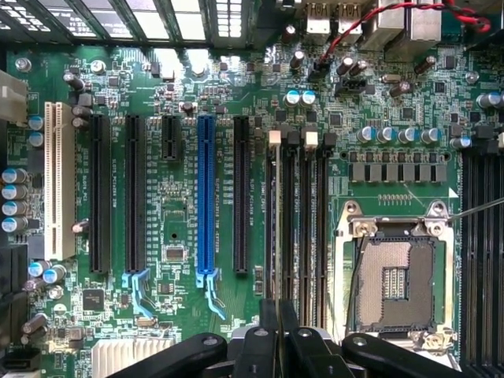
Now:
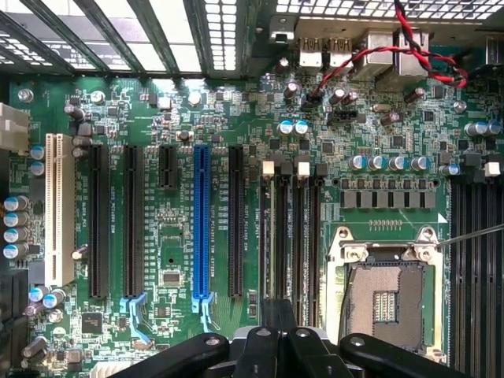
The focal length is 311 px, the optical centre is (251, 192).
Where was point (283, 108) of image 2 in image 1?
[289, 78]
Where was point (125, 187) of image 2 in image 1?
[127, 159]
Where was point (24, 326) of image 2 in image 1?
[23, 302]
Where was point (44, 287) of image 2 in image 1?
[44, 262]
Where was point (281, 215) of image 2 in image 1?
[288, 189]
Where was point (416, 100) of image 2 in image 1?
[427, 70]
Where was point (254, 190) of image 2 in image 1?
[260, 163]
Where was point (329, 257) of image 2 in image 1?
[337, 232]
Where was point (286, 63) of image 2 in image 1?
[292, 30]
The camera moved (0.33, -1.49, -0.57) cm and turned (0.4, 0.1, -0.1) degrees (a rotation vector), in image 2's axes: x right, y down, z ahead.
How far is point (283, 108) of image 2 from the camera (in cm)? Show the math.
Match in image 1: (289, 78)
Lens distortion: small
Without the rotation = (289, 78) rotated by (-0.4, -0.1, 0.1) degrees = (289, 81)
Shift in y = 81 - 108 = -27 px
Pixels from centre = 81 - 192 = -111 px
Depth = (focal length * move down - pixels from centre * move ahead) / shift = (311 * (-1.49) - (-111) * (-0.57)) / (-27) = (-463.39 - 63.27) / (-27) = -526.66 / (-27) = 19.5 cm
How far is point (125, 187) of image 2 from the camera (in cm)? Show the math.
Match in image 1: (127, 159)
Lens distortion: small
Without the rotation = (127, 159) rotated by (-0.4, -0.1, 0.1) degrees = (127, 161)
Shift in y = 161 - 187 = -26 px
Pixels from centre = 161 - 192 = -31 px
Depth = (focal length * move down - pixels from centre * move ahead) / shift = (311 * (-1.49) - (-31) * (-0.57)) / (-26) = (-463.39 - 17.67) / (-26) = -481.06 / (-26) = 18.5 cm
